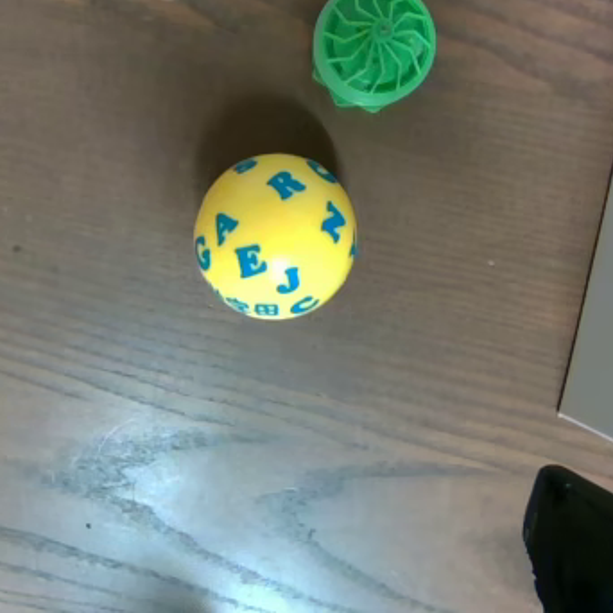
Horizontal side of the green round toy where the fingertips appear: left
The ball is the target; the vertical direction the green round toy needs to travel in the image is down.
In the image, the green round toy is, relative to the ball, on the right.
